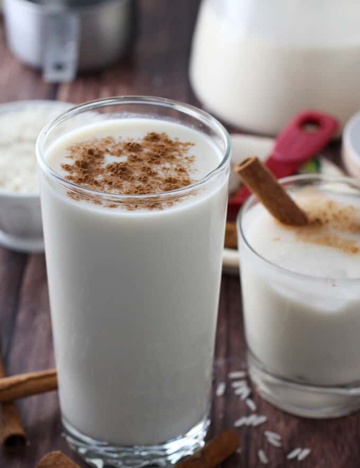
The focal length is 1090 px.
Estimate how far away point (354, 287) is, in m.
0.43
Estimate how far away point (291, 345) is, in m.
0.46
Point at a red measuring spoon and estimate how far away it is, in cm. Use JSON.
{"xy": [292, 149], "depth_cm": 60.1}
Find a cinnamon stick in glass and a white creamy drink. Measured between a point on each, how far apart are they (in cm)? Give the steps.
Cinnamon stick in glass: at (270, 192), depth ≈ 46.1 cm
White creamy drink: at (133, 277), depth ≈ 39.0 cm
Offset in the image plane ≈ 6.4 cm
Depth offset = 46.1 - 39.0 = 7.1 cm
Total distance = sqrt(offset in the image plane^2 + depth offset^2) = sqrt(6.4^2 + 7.1^2) = 9.6 cm
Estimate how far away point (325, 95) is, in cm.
62.3
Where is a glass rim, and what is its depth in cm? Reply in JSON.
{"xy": [134, 100], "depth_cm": 42.4}
